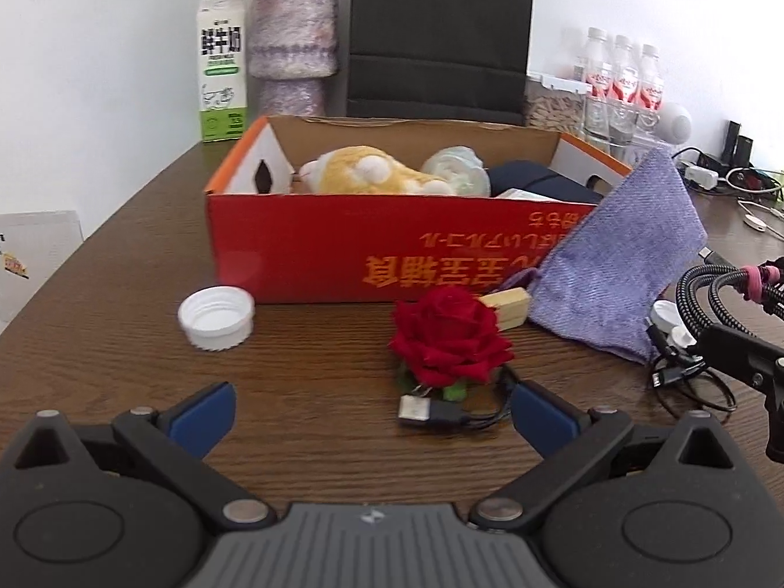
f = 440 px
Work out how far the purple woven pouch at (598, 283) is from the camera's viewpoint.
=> 26.3 cm
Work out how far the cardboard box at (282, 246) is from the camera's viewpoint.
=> 23.9 cm
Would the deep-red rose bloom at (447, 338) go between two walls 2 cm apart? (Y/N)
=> N
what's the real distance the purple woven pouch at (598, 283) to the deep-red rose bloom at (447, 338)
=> 13.4 cm
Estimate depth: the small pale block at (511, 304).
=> 24.1 cm
